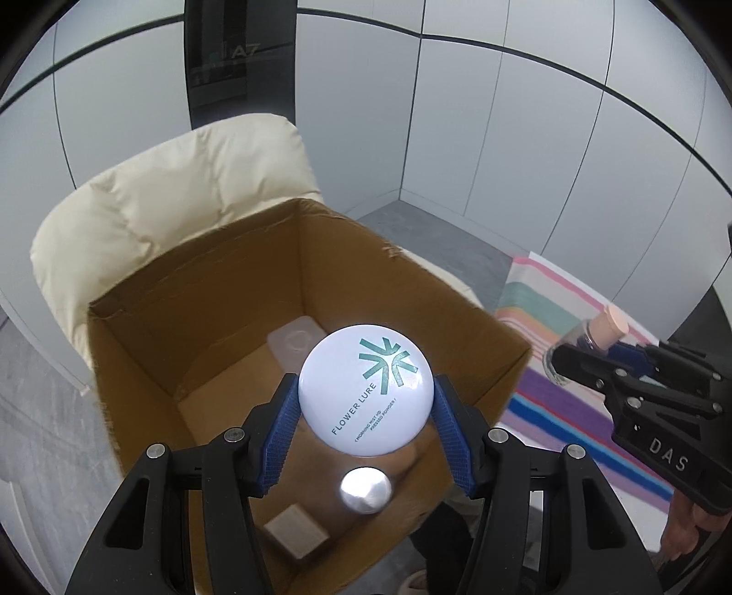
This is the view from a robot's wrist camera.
Can you estimate how far the white round compact at 366,389 is from the small tan block at 298,531? Answer in a sentence. -> Going straight from the small tan block at 298,531 to the white round compact at 366,389 covers 22.7 centimetres.
Give the 3D distance separating the open cardboard box at 137,330 and the spot at pixel 458,270. Answer in a sentence. -> The segment joining the open cardboard box at 137,330 and the spot at pixel 458,270 has a length of 122.0 centimetres.
Depth of the small tan block at 298,531 from the viewer? Answer in a sentence. -> The small tan block at 298,531 sits 21.0 centimetres from the camera.
From where this photo was taken, how far away is the white round compact at 366,389? Answer in a sentence. -> The white round compact at 366,389 lies at roughly 10.7 centimetres from the camera.
Need depth of the open cardboard box at 137,330 from the camera. Answer in a sentence. -> The depth of the open cardboard box at 137,330 is 23.3 centimetres.
Measure the straight-line distance from the spot at pixel 505,433 to the spot at pixel 338,372. Answer in a sentence. -> As the crow flies, the spot at pixel 505,433 to the spot at pixel 338,372 is 6.7 centimetres.
